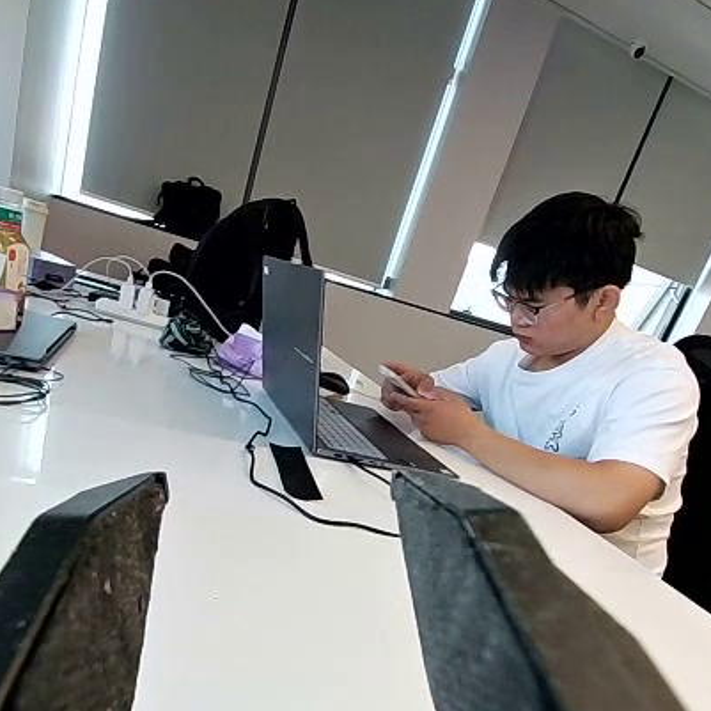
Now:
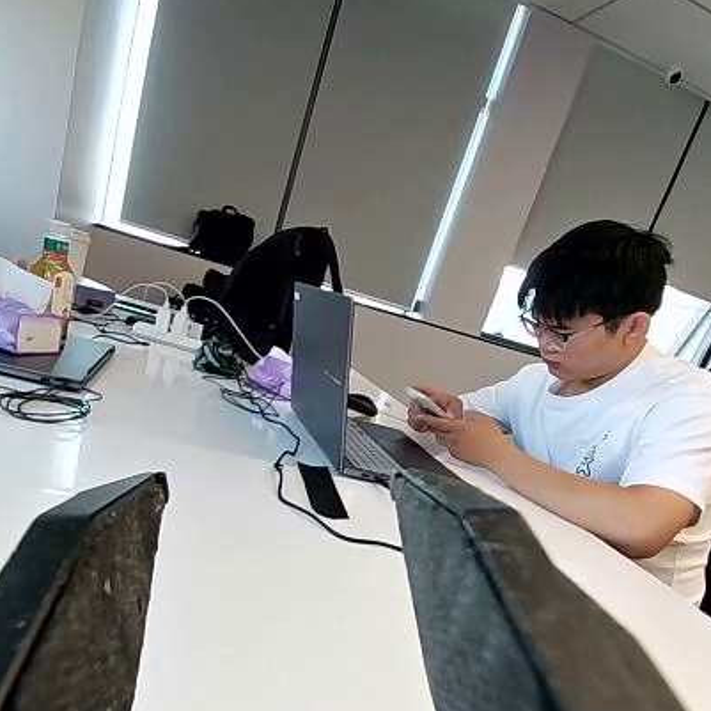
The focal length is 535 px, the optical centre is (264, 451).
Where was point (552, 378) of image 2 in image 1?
[522, 353]
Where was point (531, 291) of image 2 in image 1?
[503, 264]
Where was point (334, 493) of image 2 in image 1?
[307, 474]
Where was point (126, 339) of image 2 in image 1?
[89, 316]
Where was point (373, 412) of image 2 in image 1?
[345, 390]
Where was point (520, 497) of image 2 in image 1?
[492, 475]
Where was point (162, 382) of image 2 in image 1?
[128, 360]
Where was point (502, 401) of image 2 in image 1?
[472, 378]
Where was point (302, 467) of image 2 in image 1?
[274, 447]
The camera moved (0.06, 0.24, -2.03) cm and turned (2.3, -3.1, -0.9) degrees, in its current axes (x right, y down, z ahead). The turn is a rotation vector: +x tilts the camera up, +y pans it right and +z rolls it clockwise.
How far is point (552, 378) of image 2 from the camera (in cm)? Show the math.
Match in image 1: (522, 353)
Lens distortion: small
Without the rotation = (522, 353) rotated by (-2.3, 3.1, 0.9) degrees = (558, 377)
Disparity in x = 558 - 552 = 6 px, too small to triangulate
Depth by eye ≈ 105.1 cm
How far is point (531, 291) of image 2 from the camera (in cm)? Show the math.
Match in image 1: (503, 264)
Lens distortion: small
Without the rotation = (503, 264) rotated by (-2.3, 3.1, 0.9) degrees = (538, 287)
Disparity in x = 538 - 531 = 7 px, too small to triangulate
Depth by eye ≈ 91.5 cm
